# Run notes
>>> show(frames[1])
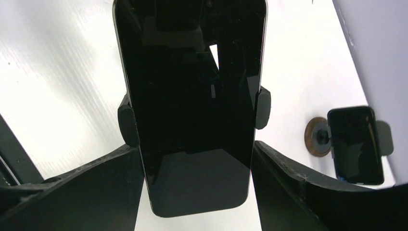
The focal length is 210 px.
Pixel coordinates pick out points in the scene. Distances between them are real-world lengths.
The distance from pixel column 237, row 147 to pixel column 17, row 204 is 10.3 centimeters.
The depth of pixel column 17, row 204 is 4.6 centimeters.
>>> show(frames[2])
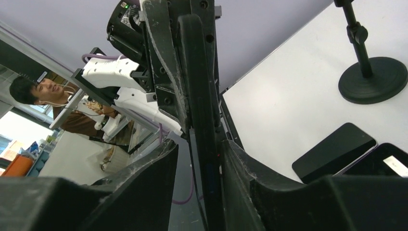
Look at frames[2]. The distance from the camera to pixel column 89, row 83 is 47.6 centimeters.
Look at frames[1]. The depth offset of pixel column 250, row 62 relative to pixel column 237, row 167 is -2.8 centimeters.
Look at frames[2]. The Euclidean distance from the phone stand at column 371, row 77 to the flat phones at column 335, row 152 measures 17.2 centimeters.
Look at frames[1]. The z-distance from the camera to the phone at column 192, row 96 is 11.2 centimeters.
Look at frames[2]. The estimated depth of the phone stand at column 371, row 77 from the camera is 41.4 centimeters.
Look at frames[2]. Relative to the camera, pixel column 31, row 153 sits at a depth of 207.4 centimeters.
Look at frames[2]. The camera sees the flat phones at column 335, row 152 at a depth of 39.3 centimeters.
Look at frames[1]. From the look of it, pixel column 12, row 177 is 26.2 centimeters from the camera.
